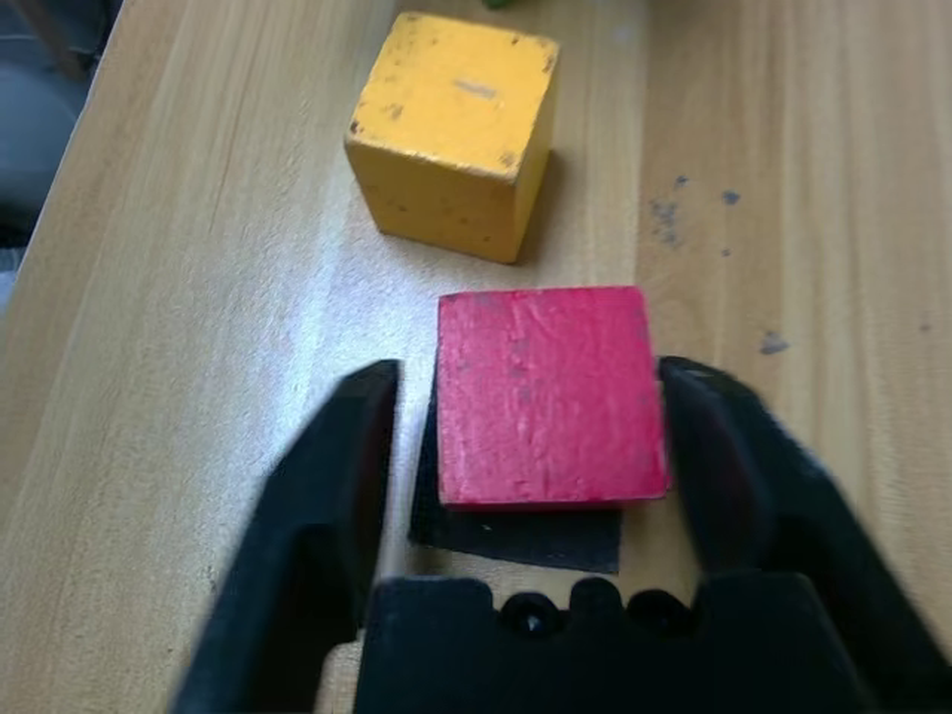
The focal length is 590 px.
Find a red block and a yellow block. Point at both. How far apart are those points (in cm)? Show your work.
Red block: at (551, 423), depth ≈ 10.5 cm
Yellow block: at (448, 140), depth ≈ 12.5 cm
Gap across the image ≈ 6.1 cm
Depth gap = 12.5 - 10.5 = 2.0 cm
Straight-line distance = √(gap across the image² + depth gap²) = √(6.1² + 2.0²) = 6.4 cm
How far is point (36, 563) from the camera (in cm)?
13.9
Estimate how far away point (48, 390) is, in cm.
15.3
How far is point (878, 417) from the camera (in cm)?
14.0
